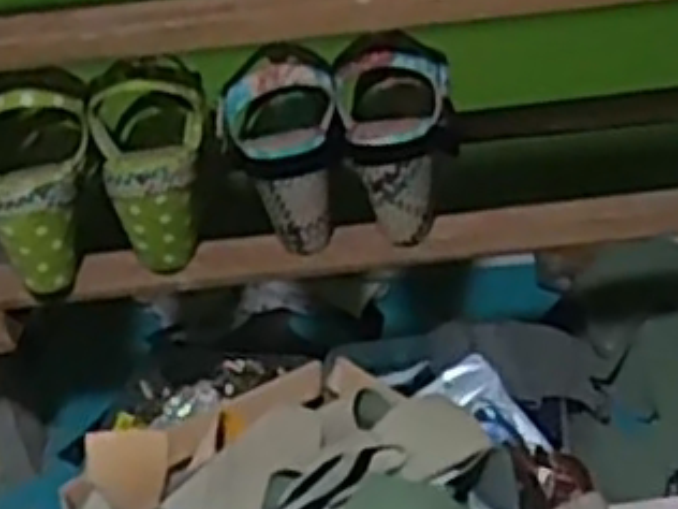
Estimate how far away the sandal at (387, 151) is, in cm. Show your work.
Edge pixels: (387, 30), (406, 246)
Physical span ≈ 15.3 cm
Span in the image = √((406 - 387)² + (246 - 30)²) = 217 px
Focal length ≈ 1250 px
Distance from the camera = focal length · physical span / span in the image = 1250 · 15.3 / 217 = 88.1 cm
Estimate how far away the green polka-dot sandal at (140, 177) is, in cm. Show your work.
Edge pixels: (153, 56), (153, 273)
Physical span ≈ 15.2 cm
Span in the image = 273 - 56 = 217 px
Distance from the camera = focal length · physical span / span in the image = 1250 · 15.2 / 217 = 87.6 cm
